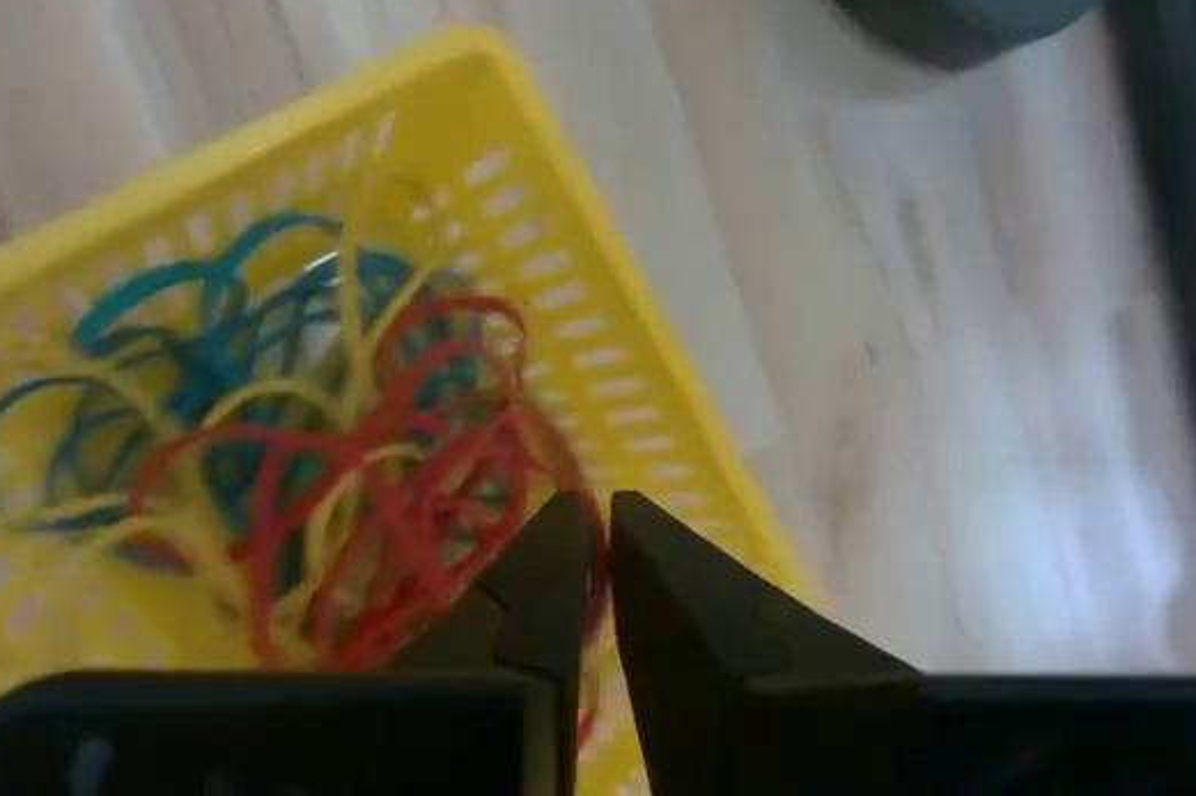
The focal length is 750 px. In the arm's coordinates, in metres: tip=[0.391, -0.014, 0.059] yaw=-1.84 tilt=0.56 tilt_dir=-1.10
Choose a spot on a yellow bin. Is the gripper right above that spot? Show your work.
Yellow bin: pixel (439, 120)
Where the gripper would land: (474, 485)
Gap right in the picture ≈ -0.014 m
Gap up in the picture ≈ 0.068 m
Picture right, in the arm's axes = (cos(yaw), sin(yaw)) = (cos(-1.84), sin(-1.84)) = (-0.266, -0.964)
Picture up, in the arm's axes = (-sin(yaw), cos(yaw)) = (0.964, -0.266)
Move = gap right · picture right + gap up · picture up = -0.014 · (-0.266, -0.964) + 0.068 · (0.964, -0.266) = (0.069, -0.005) m
Target = tip + move = (0.391, -0.014) + (0.069, -0.005) = (0.460, -0.019) m
Distance to move = √(0.069² + (-0.005)²) = 0.069 m
Lined up (within 0.02 m)? 0.069 ≥ 0.02, so no
